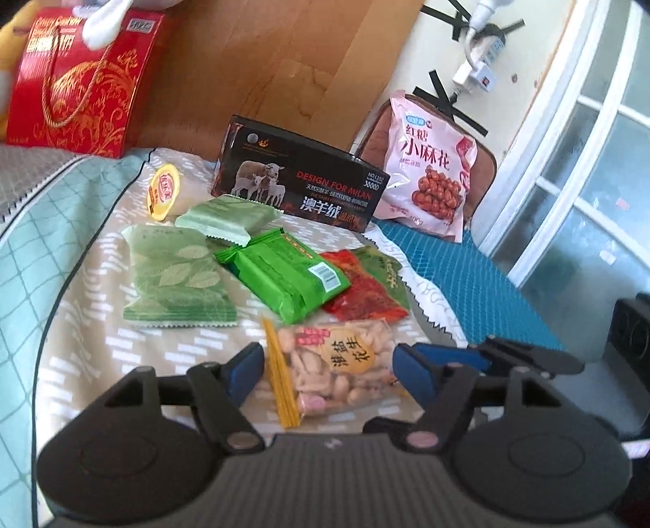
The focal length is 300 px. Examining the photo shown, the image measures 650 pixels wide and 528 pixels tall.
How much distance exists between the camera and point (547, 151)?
0.57 meters

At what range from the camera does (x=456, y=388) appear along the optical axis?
8.4cm

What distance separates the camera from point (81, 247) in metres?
0.14

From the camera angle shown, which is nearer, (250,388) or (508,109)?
(250,388)

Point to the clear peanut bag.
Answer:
(341, 365)

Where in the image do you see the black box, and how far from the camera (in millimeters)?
(300,178), 324 millimeters

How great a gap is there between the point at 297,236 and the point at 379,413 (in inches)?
7.51

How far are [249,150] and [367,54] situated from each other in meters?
0.29

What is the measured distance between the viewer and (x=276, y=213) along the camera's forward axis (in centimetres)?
27.3

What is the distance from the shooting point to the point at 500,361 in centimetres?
18.1

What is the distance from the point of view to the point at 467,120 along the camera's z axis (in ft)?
1.80

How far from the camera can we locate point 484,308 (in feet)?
1.18

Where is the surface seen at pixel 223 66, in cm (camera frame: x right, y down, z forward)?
(-16.4, -32.1, 35.0)

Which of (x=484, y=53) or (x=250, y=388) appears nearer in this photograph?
(x=250, y=388)

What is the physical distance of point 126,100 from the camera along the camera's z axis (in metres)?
0.26

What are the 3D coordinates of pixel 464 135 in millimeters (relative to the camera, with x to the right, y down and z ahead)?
(275, -301, 538)

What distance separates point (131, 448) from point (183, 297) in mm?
108

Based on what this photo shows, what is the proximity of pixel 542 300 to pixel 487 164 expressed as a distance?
346 mm

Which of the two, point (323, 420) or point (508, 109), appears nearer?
point (323, 420)
